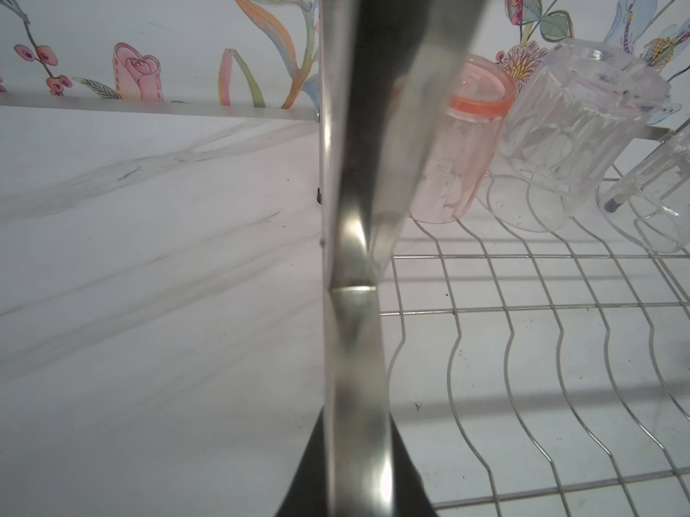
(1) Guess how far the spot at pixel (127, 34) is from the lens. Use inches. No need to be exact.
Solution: It's about 12 in away.
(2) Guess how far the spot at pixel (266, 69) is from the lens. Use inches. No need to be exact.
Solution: It's about 13 in away.
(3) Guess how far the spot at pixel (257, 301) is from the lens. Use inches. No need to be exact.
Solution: It's about 9 in away.
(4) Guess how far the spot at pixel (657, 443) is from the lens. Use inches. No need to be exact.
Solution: It's about 8 in away.
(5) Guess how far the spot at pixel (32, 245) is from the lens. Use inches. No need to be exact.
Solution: It's about 9 in away.
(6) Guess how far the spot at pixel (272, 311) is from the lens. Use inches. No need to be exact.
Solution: It's about 9 in away.
